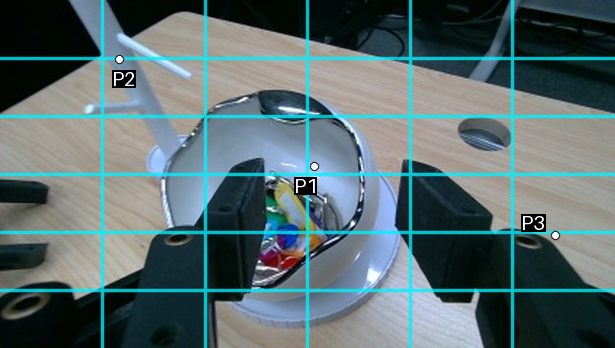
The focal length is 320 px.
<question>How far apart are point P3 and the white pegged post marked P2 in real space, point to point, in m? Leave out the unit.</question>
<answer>0.352</answer>
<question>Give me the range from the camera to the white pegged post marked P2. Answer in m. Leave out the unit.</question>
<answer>0.226</answer>
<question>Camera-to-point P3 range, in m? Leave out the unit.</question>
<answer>0.241</answer>
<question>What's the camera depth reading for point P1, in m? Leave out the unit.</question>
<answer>0.244</answer>
